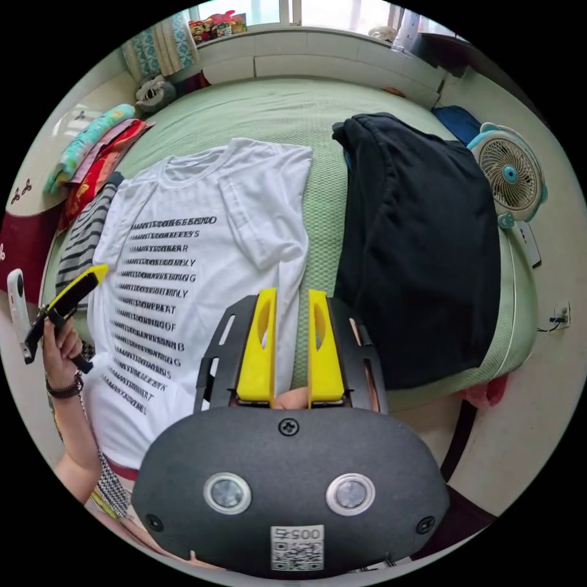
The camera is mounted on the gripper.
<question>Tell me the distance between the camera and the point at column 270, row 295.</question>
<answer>About 10.8 cm.</answer>
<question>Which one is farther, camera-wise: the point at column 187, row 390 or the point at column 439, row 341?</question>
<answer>The point at column 187, row 390.</answer>
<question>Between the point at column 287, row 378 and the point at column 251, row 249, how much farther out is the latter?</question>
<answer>About 3.2 cm.</answer>
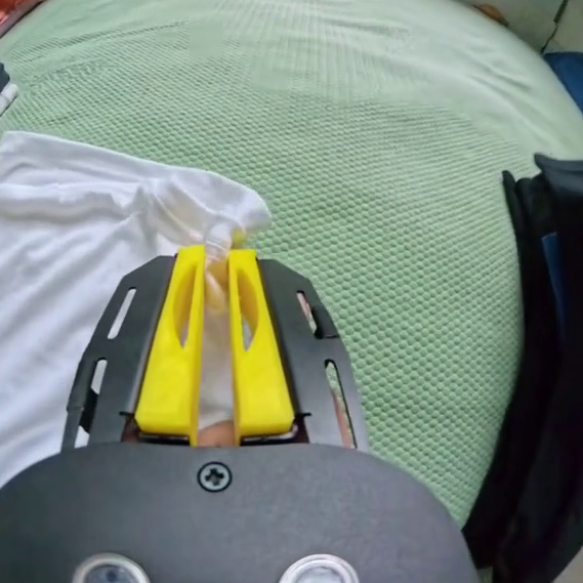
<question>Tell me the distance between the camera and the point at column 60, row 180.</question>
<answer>About 15.8 cm.</answer>
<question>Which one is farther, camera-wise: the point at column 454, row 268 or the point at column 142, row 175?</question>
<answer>The point at column 454, row 268.</answer>
